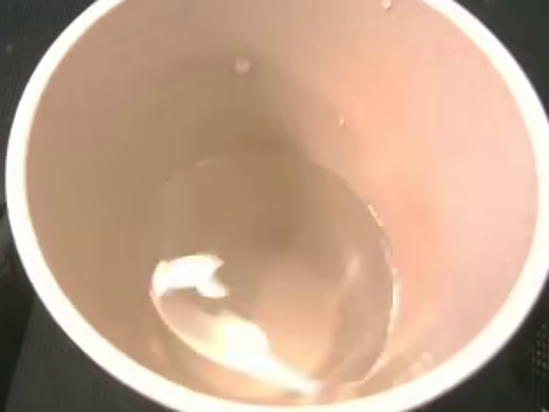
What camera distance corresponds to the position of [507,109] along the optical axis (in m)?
0.095

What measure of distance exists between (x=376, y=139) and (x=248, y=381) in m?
0.062

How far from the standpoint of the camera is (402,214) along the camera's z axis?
5.02 inches

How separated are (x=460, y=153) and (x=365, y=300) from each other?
0.143 feet

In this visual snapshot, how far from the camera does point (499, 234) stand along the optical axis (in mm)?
97

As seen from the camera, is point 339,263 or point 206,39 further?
point 339,263

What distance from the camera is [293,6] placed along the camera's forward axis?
10.7 centimetres

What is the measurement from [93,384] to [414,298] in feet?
0.296

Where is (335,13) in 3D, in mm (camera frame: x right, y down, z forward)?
(11, -35, 107)

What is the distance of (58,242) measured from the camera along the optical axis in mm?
90

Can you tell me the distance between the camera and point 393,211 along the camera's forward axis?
130 mm

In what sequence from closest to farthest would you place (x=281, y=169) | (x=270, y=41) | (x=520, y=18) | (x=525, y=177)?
(x=525, y=177), (x=270, y=41), (x=281, y=169), (x=520, y=18)

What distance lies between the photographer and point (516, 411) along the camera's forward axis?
16.2 cm

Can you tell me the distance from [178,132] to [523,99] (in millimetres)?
68

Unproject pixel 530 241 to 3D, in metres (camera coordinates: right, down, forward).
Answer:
(0.037, 0.005, 0.086)

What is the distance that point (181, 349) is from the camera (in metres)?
0.132

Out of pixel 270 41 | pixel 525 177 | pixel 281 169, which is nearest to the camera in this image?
pixel 525 177

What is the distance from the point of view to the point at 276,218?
142 mm

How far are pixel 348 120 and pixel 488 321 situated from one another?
5.7 centimetres

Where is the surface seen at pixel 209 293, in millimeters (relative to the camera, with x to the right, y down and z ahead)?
(-16, 22, 140)

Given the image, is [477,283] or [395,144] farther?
[395,144]

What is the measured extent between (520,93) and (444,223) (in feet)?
0.099
